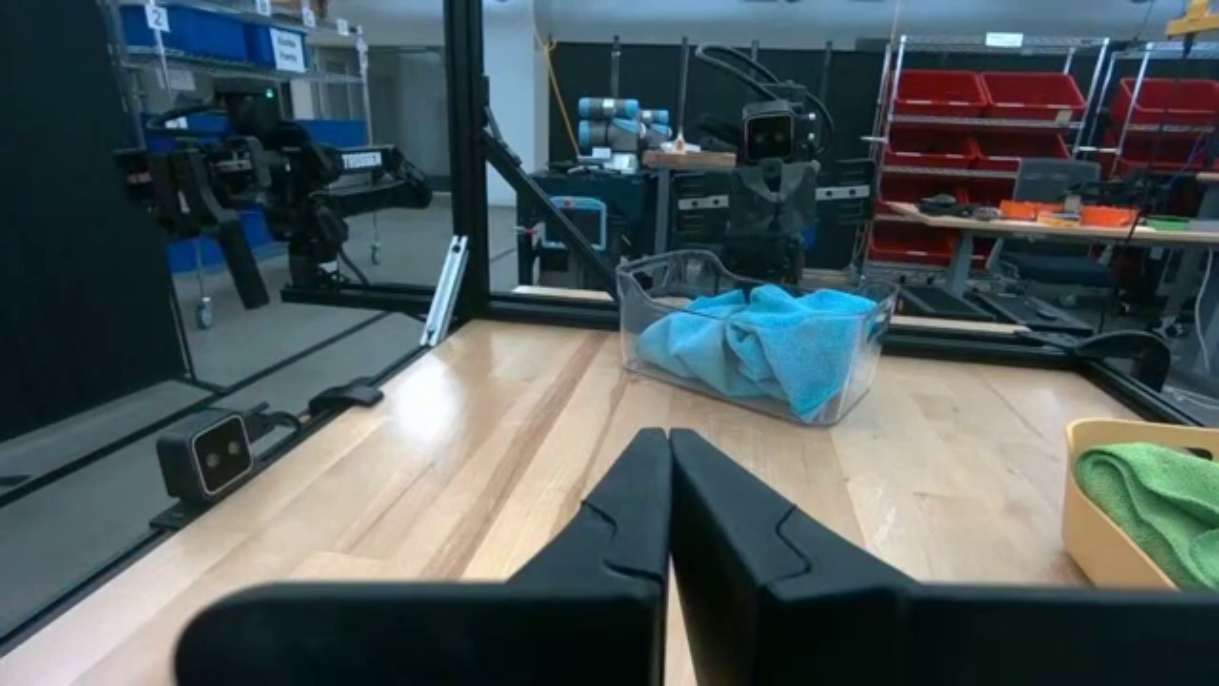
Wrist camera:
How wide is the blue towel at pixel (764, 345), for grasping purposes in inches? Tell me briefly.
Measured across, the blue towel at pixel (764, 345) comes to 4.3 in.
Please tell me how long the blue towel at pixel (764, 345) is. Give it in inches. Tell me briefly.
The estimate for the length of the blue towel at pixel (764, 345) is 6.1 in.
